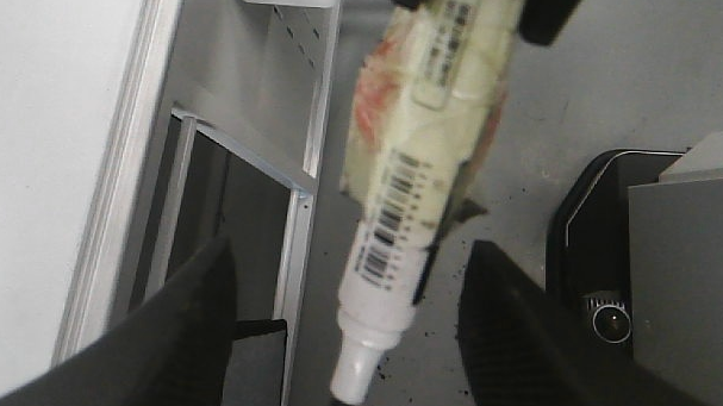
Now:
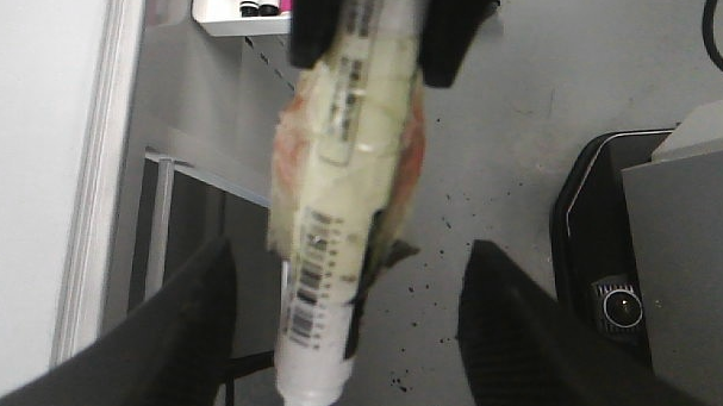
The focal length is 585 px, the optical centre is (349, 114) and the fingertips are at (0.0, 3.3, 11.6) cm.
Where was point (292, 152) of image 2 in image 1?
[377, 96]
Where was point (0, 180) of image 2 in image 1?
[38, 112]
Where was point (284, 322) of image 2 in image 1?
[355, 260]
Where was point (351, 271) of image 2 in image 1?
[432, 217]
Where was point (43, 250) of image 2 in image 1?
[72, 185]
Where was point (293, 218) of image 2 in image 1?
[375, 160]
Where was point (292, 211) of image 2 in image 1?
[373, 153]
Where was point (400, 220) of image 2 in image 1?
[472, 181]
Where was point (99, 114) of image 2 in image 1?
[138, 60]
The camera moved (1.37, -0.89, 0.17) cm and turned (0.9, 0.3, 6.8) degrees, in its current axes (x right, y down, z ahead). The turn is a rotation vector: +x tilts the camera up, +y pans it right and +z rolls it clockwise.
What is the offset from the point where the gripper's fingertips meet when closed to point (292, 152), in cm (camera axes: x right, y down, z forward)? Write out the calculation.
In image 1: (377, 96)
Lens distortion: small
Corrected for the turn = (377, 96) rotated by (-0.9, -0.3, -6.8) degrees = (372, 102)
Shift in x = 372 - 292 = 80 px
Pixels from centre = 372 - 349 = 23 px
Depth = (focal length × move right - pixels from centre × move ahead) / shift = (585 × 1.37 - 23 × 0.17) / 80 = (801.45 - 3.91) / 80 = 797.54 / 80 = 10.0 cm
Right of the camera = (x - centre x) × depth / focal length = (292 - 349) × 10.0 / 585 = -1.0 cm
Down from the camera = (y - centre y) × depth / focal length = (152 - 114) × 10.0 / 585 = 0.6 cm
From the fingertips = (right, down, depth) - fingertips = (-1.0, 0.6, 10.0) - (0.0, 3.3, 11.6) = (-1.0, -2.7, -1.6) cm
Is that point where the fingertips would close? no
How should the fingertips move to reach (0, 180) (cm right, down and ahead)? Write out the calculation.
In image 1: (38, 112)
Lens distortion: small
Corrected for the turn = (38, 112) rotated by (-0.9, -0.3, -6.8) degrees = (36, 158)
Shift in x = 36 - 0 = 36 px
Pixels from centre = 36 - 349 = -313 px
Depth = (focal length × move right - pixels from centre × move ahead) / shift = (585 × 1.37 - (-313) × 0.17) / 36 = (801.45 - (-53.21)) / 36 = 854.66 / 36 = 23.7 cm
Right of the camera ≈ -14.0 cm
Down from the camera ≈ 2.6 cm
From the fingertips = (right, down, depth) - fingertips = (-14.0, 2.6, 23.7) - (0.0, 3.3, 11.6) = (-14.0, -0.7, 12.1) cm
Is that point where the fingertips would close? no
